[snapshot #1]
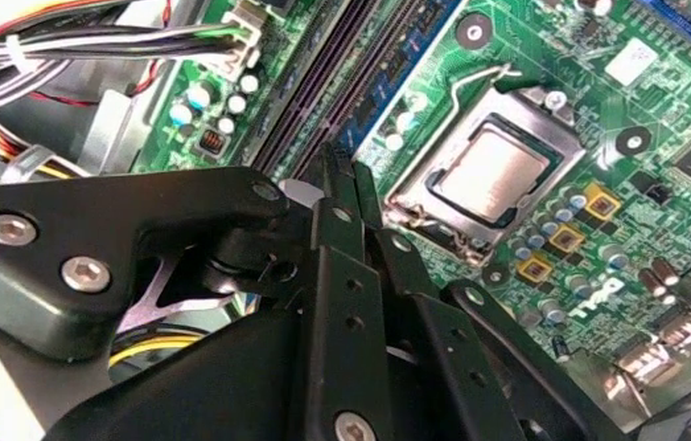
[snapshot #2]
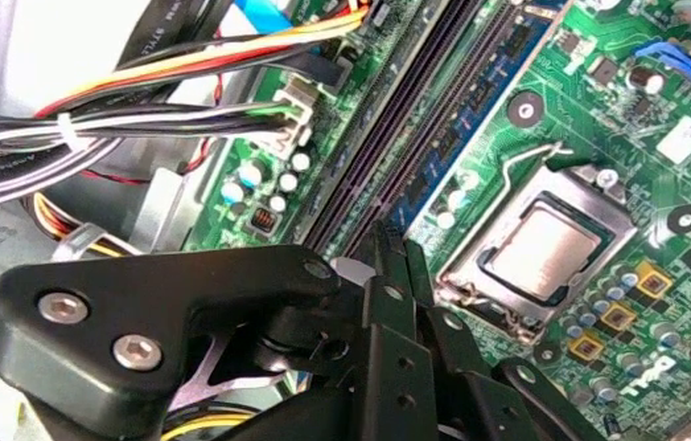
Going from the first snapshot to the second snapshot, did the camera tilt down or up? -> up
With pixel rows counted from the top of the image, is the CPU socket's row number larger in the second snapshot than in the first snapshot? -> yes
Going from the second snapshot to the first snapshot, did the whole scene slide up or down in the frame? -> up
